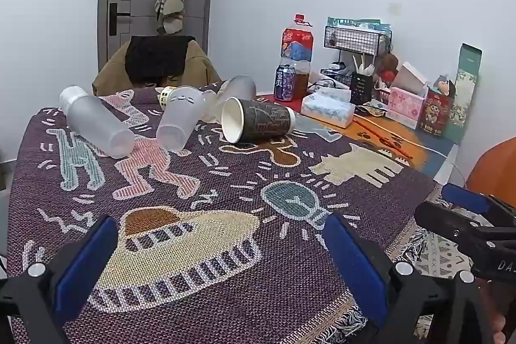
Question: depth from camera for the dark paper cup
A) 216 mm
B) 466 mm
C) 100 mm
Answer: B

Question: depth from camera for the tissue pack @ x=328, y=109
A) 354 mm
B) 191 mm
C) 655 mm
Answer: C

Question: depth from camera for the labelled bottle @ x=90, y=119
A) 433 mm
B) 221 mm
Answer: A

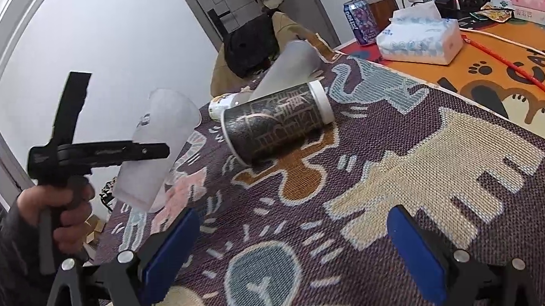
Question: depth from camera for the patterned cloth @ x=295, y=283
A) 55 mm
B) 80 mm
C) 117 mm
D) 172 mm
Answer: D

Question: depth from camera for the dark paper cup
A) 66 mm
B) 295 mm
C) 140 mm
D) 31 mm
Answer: B

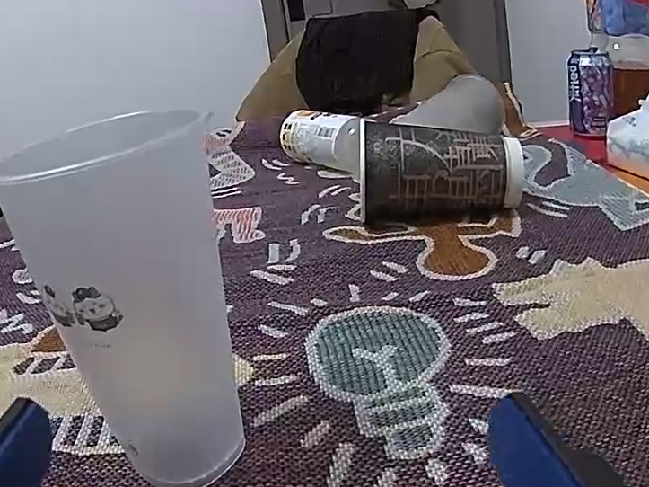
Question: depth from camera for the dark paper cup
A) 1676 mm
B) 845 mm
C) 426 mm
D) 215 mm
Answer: C

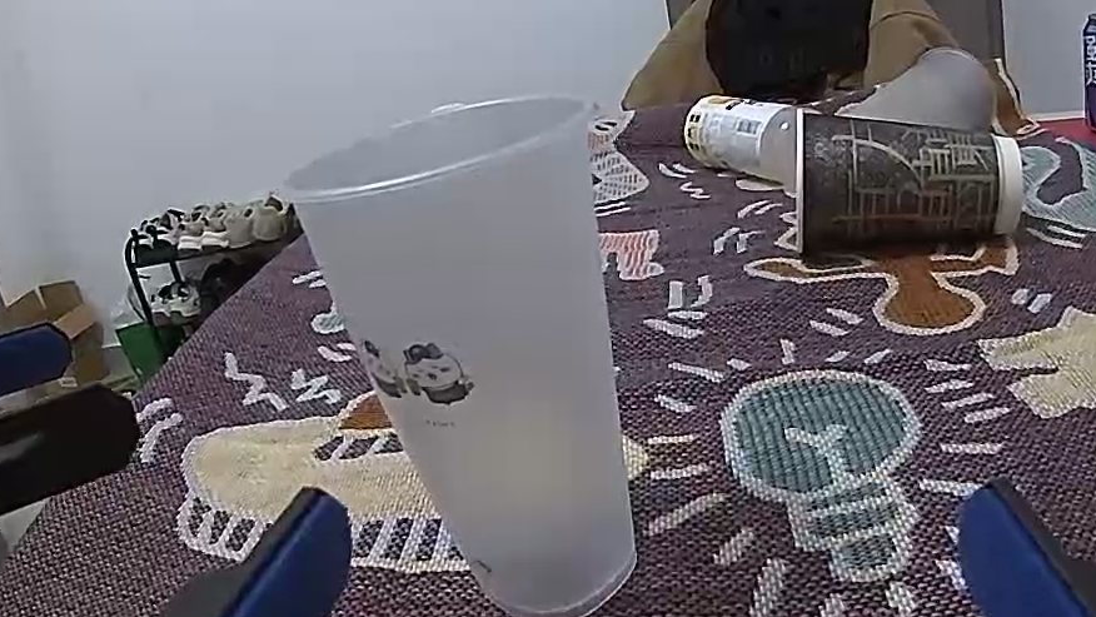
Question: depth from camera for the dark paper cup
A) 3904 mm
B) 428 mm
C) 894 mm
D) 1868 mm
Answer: B

